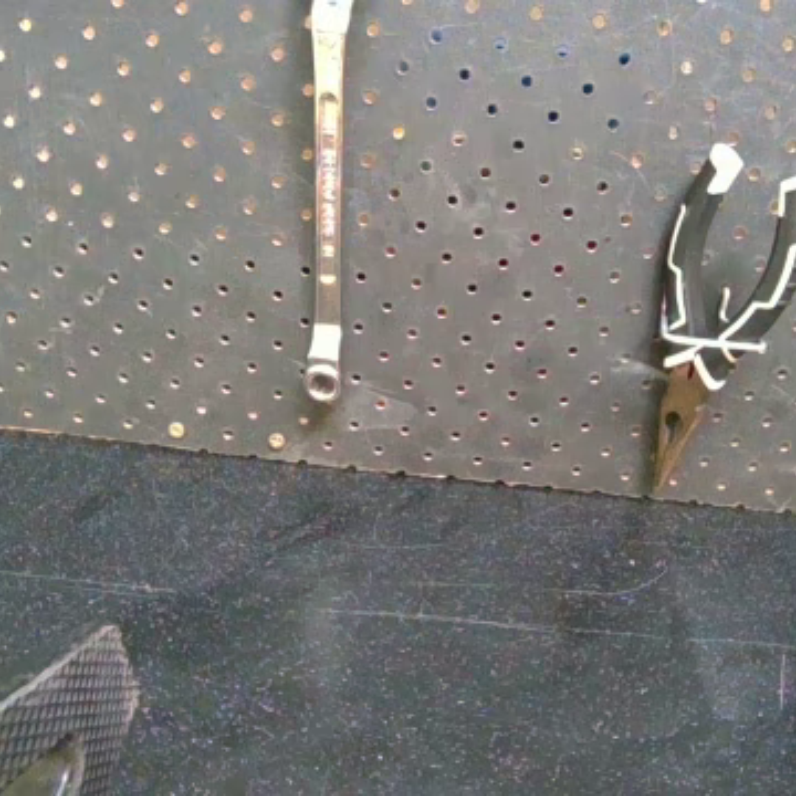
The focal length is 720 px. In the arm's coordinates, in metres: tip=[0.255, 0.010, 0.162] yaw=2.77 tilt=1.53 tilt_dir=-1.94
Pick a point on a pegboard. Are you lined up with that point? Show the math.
Pegboard: at (38, 177)
Going straight down, the gripper lands: below the picture
Offset right in the picture ≈ -0.206 m
Offset up in the picture ≈ 0.247 m
Picture right, in the arm's axes = (cos(yaw), sin(yaw)) = (cos(2.77), sin(2.77)) = (-0.932, 0.363)
Picture up, in the arm's axes = (-sin(yaw), cos(yaw)) = (-0.363, -0.932)
Move = offset right × picture right + offset up × picture up = -0.206 × (-0.932, 0.363) + 0.247 × (-0.363, -0.932) = (0.102, -0.305) m
New position = tip + move = (0.255, 0.010) + (0.102, -0.305) = (0.357, -0.295) m
Distance to move = √(0.102² + (-0.305)²) = 0.322 m
Lined up (within 0.02 m)? 0.322 ≥ 0.02, so no
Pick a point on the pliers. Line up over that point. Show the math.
Pliers: at (710, 339)
Going straight down, the gripper lands: below the picture
Offset right in the picture ≈ 0.100 m
Offset up in the picture ≈ 0.225 m
Picture right, in the arm's axes = (cos(yaw), sin(yaw)) = (cos(2.77), sin(2.77)) = (-0.932, 0.363)
Picture up, in the arm's axes = (-sin(yaw), cos(yaw)) = (-0.363, -0.932)
Move = offset right × picture right + offset up × picture up = 0.100 × (-0.932, 0.363) + 0.225 × (-0.363, -0.932) = (-0.175, -0.173) m
New position = tip + move = (0.255, 0.010) + (-0.175, -0.173) = (0.080, -0.163) m
Distance to move = √((-0.175)² + (-0.173)²) = 0.246 m
Lined up before moving (within 0.02 m)? 0.246 ≥ 0.02, so no
